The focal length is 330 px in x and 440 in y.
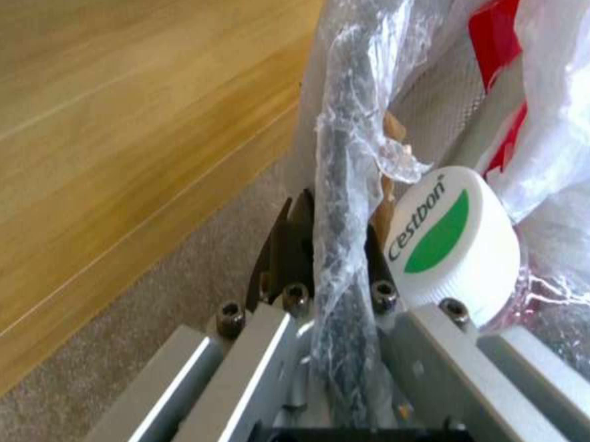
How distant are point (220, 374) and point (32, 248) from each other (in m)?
0.253

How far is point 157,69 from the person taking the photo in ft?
1.107

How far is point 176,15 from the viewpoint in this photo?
373 mm

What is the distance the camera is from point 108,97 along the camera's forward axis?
12.14 inches

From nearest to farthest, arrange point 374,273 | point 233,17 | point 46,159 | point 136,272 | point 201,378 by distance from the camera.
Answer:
point 201,378 → point 374,273 → point 46,159 → point 136,272 → point 233,17

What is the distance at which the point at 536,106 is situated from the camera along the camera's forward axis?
5.62 inches

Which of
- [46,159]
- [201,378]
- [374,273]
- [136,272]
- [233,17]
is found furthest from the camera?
[233,17]

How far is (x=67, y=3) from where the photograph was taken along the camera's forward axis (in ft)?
1.089

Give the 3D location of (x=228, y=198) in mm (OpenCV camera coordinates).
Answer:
(-82, -21, 402)

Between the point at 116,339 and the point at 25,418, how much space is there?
8.3 cm

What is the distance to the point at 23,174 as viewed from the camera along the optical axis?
0.260 meters

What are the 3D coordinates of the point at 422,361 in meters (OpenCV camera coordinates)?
(0.033, 0.027, 0.085)

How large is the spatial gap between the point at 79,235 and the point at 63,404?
0.126m

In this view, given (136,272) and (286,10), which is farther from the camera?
(286,10)

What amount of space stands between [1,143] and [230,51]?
9.01 inches

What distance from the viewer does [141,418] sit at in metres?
0.067

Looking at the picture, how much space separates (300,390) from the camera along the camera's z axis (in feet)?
0.316

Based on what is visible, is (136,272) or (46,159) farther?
(136,272)

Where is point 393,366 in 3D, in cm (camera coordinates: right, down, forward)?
(2.9, 3.2, 9.7)

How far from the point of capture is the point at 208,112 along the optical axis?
1.114ft

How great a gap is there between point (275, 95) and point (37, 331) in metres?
0.286

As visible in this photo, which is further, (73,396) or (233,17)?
(233,17)

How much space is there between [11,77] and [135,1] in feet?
0.463
